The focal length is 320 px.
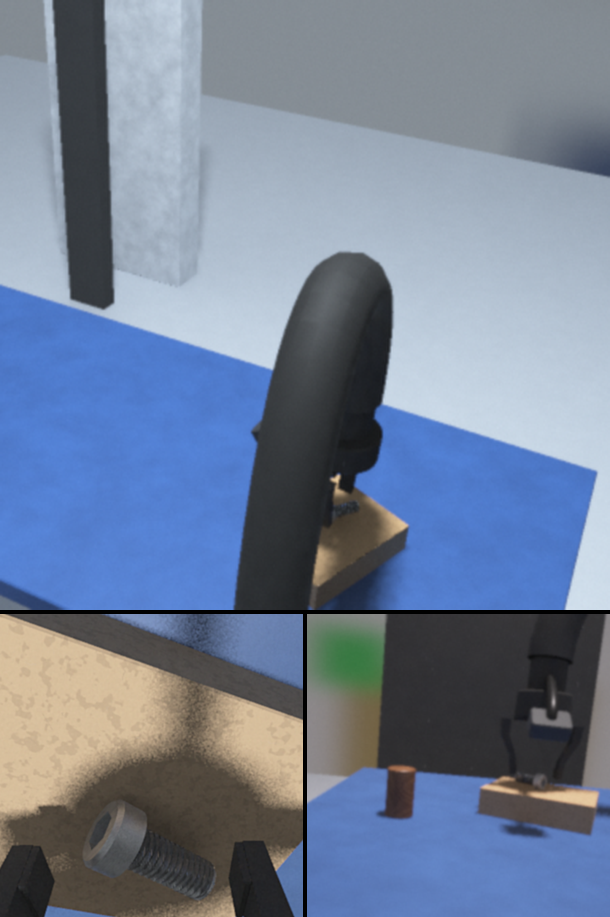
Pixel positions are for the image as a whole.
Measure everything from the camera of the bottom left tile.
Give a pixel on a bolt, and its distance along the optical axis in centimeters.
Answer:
(151, 854), 10.9 centimeters

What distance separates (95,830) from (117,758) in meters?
0.028

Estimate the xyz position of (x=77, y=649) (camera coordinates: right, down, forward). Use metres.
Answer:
(-0.020, -0.031, 0.088)

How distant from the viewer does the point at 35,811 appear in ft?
0.400

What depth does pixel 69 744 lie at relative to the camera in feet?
0.345

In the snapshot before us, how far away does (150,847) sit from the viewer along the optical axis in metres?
0.111

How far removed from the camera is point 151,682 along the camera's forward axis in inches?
3.66

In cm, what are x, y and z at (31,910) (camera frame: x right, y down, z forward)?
(-3.6, 4.4, 9.9)

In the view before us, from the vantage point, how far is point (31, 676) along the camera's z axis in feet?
0.303

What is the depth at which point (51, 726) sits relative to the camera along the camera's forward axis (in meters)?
0.101

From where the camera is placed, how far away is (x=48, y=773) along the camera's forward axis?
11.2cm

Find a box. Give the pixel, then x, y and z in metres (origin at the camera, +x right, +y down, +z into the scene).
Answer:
(92, 739), at (-0.019, -0.008, 0.104)

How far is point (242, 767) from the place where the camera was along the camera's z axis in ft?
0.360
